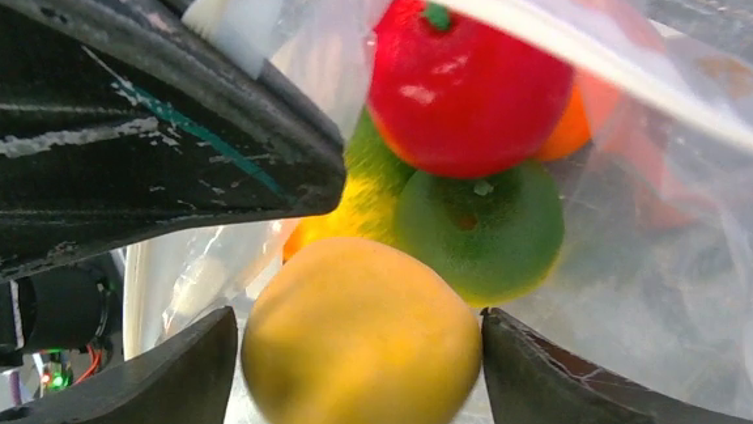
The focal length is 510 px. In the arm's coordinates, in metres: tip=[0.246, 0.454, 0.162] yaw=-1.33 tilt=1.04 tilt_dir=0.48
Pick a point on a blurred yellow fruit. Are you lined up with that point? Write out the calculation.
Blurred yellow fruit: pixel (362, 353)
Where the gripper would land if it went straight down: (357, 314)
Error right in the image ~ 0.015 m
Error up in the image ~ -0.009 m
Image right, in the arm's axes = (cos(yaw), sin(yaw)) = (cos(-1.33), sin(-1.33)) = (0.238, -0.971)
Image up, in the arm's axes = (-sin(yaw), cos(yaw)) = (0.971, 0.238)
Move = error right * image right + error up * image up = 0.015 * (0.238, -0.971) + (-0.009) * (0.971, 0.238) = (-0.005, -0.017) m
New position = tip + move = (0.246, 0.454) + (-0.005, -0.017) = (0.241, 0.437) m
Length of the move = sqrt((-0.005)**2 + (-0.017)**2) = 0.018 m
Lined up (within 0.02 m)? 0.018 < 0.02, so yes
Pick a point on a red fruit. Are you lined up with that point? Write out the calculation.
Red fruit: pixel (462, 87)
Where the gripper would land if it went straight down: (357, 314)
Error right in the image ~ 0.029 m
Error up in the image ~ 0.071 m
Image right, in the arm's axes = (cos(yaw), sin(yaw)) = (cos(-1.33), sin(-1.33)) = (0.238, -0.971)
Image up, in the arm's axes = (-sin(yaw), cos(yaw)) = (0.971, 0.238)
Move = error right * image right + error up * image up = 0.029 * (0.238, -0.971) + 0.071 * (0.971, 0.238) = (0.076, -0.011) m
New position = tip + move = (0.246, 0.454) + (0.076, -0.011) = (0.322, 0.443) m
Length of the move = sqrt(0.076**2 + (-0.011)**2) = 0.077 m
Lined up (within 0.02 m)? 0.077 >= 0.02, so no
